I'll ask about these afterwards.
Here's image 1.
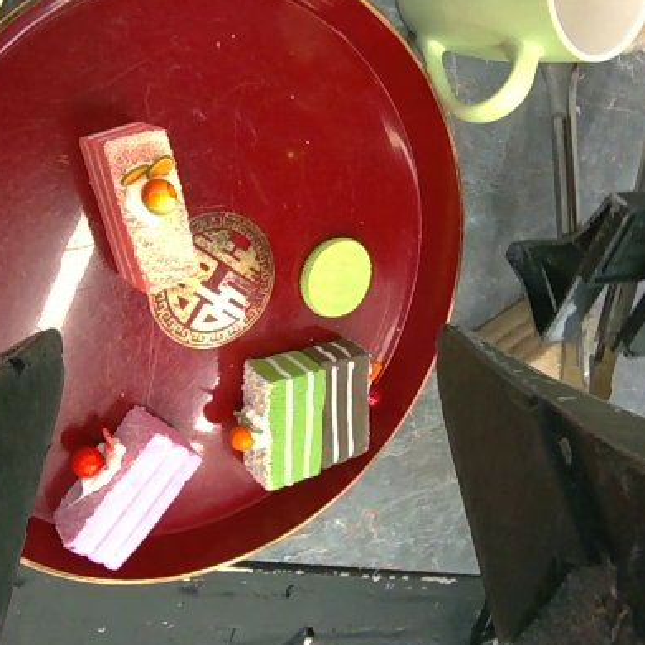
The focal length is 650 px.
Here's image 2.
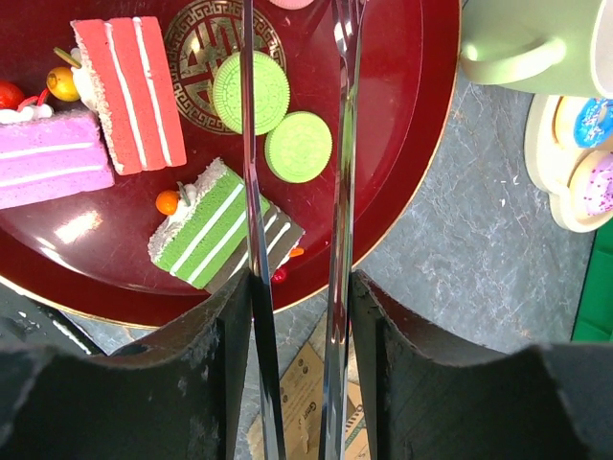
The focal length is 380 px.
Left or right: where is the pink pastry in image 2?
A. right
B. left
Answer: B.
